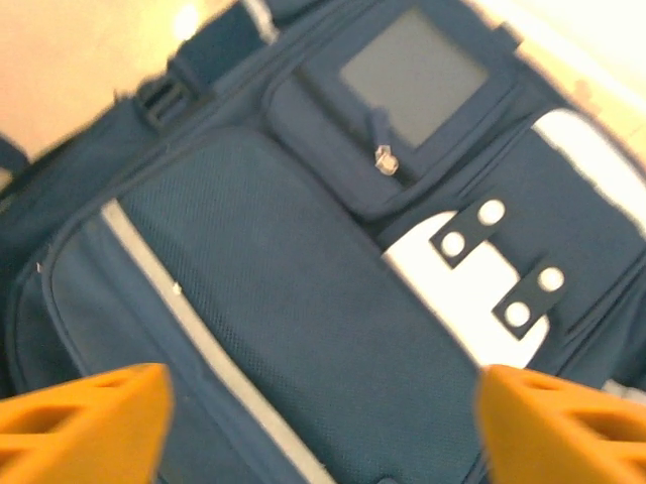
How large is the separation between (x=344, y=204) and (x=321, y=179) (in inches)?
0.80

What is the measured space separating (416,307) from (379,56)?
0.557 feet

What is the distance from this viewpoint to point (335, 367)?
8.16 inches

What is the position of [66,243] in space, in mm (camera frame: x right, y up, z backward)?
(-130, -2, -201)

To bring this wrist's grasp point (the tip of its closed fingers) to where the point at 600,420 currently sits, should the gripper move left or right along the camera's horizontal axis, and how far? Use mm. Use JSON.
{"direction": "right", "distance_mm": 50}

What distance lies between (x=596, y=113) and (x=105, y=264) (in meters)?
0.41

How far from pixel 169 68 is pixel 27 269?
0.501 ft

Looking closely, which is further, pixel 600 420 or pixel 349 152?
pixel 349 152

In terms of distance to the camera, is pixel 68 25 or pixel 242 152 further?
pixel 68 25

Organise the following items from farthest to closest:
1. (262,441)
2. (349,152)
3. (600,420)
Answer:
(349,152)
(262,441)
(600,420)

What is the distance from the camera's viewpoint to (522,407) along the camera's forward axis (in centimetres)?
7.7

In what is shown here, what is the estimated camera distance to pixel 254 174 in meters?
0.23

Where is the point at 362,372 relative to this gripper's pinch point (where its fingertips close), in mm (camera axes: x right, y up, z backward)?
(22, -36, -116)

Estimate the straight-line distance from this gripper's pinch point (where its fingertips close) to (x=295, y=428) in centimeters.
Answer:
12.0

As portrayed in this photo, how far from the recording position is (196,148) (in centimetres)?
22.4

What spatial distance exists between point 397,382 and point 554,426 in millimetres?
152

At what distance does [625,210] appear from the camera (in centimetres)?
26.7

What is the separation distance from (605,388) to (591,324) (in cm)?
4.1

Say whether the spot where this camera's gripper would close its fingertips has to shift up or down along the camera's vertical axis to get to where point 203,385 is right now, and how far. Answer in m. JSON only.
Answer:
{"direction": "down", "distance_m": 0.037}

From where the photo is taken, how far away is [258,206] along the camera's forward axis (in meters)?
0.22

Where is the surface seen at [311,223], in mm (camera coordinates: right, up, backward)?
(-5, 9, -223)

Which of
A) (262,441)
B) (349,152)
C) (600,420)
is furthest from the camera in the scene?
(349,152)

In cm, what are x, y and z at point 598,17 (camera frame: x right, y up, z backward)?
(26.5, 21.2, -37.7)

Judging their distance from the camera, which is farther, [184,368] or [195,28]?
[195,28]

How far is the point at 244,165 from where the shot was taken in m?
0.23

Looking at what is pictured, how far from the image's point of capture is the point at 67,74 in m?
0.29

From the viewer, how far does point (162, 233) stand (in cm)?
20.8
